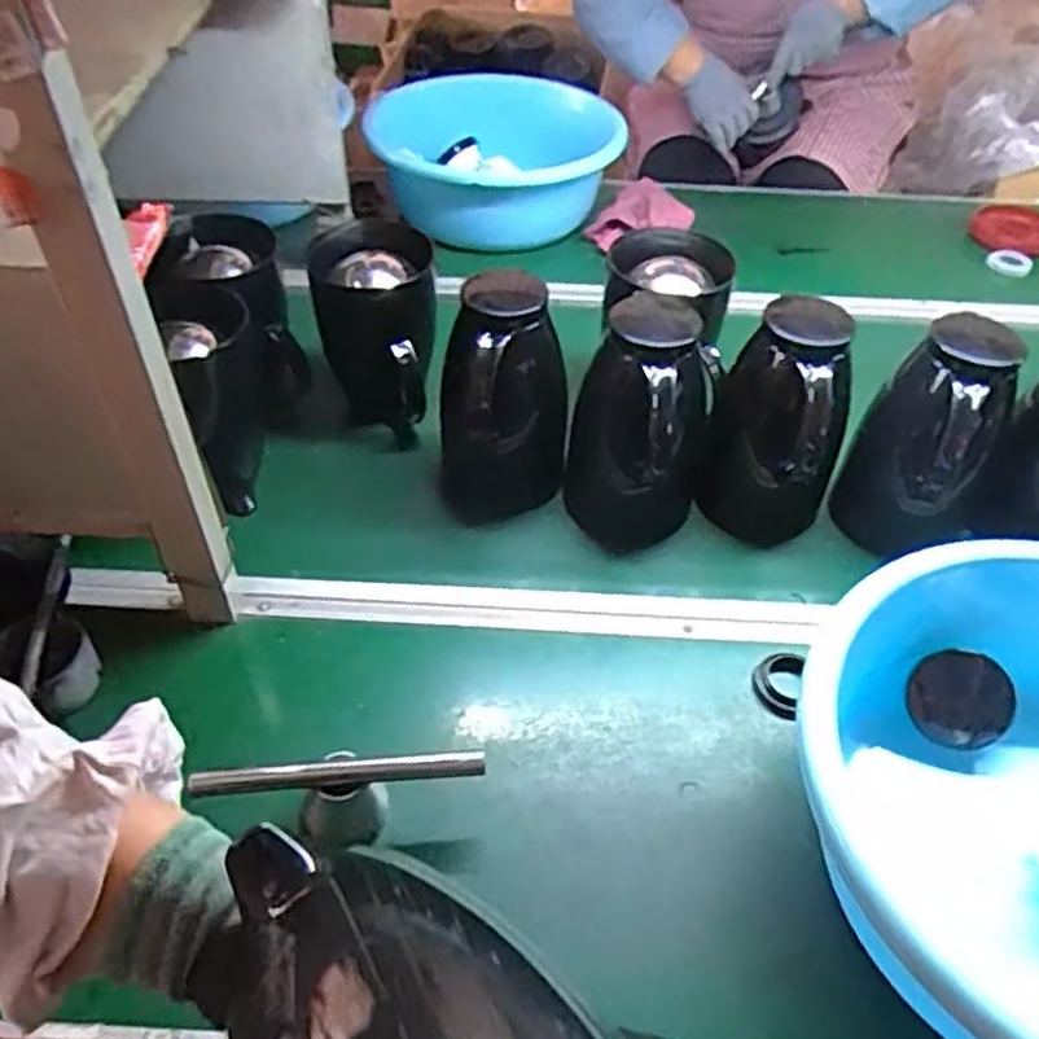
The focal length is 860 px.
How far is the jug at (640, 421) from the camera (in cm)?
77.3
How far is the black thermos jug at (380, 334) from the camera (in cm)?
84.0
